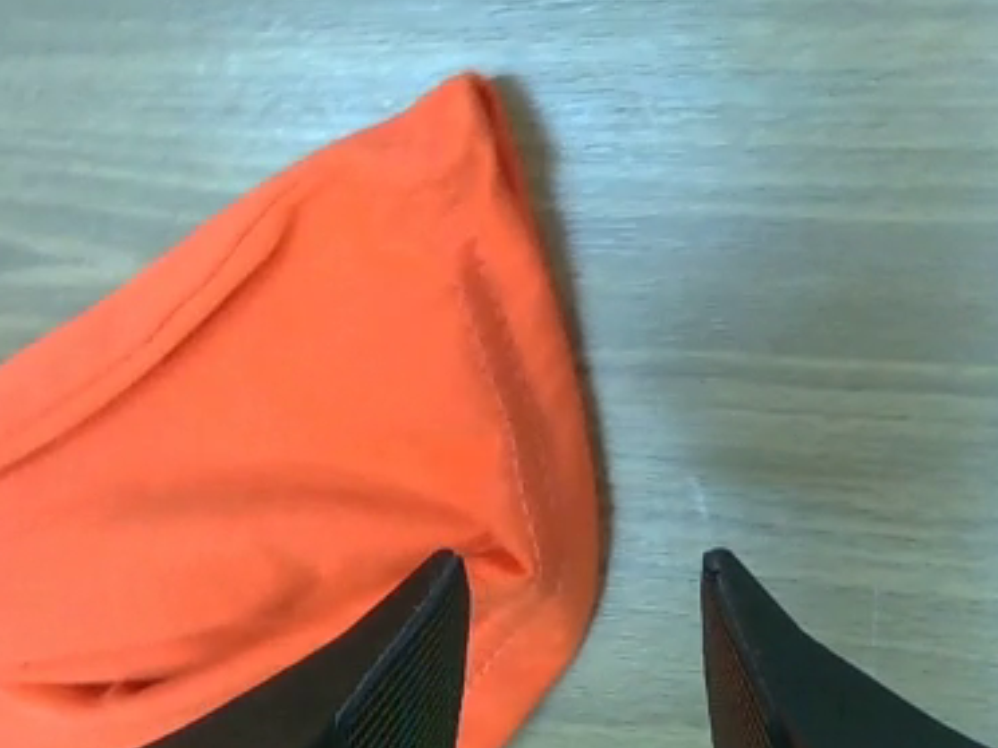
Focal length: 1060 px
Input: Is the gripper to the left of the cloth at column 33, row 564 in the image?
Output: no
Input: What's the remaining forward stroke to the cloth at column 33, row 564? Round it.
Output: 4 centimetres
